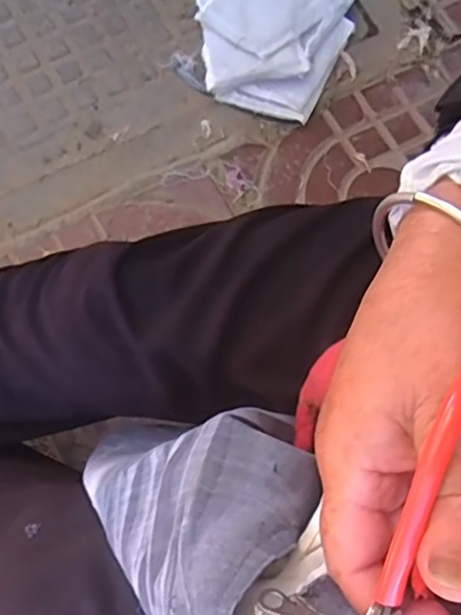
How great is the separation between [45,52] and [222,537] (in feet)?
2.385

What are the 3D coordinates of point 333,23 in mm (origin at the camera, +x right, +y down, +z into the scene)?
(122, -324, 743)

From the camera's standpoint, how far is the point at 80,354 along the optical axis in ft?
1.228

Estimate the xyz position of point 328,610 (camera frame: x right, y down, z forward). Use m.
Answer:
(0.031, 0.096, 0.181)

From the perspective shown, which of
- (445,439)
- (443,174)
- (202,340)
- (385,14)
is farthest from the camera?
(385,14)

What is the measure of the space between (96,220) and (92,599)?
0.460 m

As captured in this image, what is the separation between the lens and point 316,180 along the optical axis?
70.0 cm

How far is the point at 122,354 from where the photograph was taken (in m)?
0.365

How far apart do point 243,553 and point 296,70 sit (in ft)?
2.025

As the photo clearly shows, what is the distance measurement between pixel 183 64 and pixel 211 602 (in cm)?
68.9

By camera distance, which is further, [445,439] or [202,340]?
[202,340]

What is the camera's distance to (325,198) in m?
0.693

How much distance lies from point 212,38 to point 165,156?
0.147 m

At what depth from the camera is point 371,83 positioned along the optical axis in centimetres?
73.9

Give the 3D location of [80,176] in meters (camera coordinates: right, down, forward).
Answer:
(-0.168, -0.145, 0.730)

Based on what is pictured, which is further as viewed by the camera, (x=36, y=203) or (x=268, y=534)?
(x=36, y=203)

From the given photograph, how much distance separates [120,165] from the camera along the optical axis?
732 mm

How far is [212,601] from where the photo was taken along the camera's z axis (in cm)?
18.4

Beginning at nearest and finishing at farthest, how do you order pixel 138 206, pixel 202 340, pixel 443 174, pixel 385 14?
pixel 443 174 → pixel 202 340 → pixel 138 206 → pixel 385 14

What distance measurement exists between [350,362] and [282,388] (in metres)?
0.170

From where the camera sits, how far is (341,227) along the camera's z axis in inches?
14.12

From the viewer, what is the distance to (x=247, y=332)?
1.155 ft
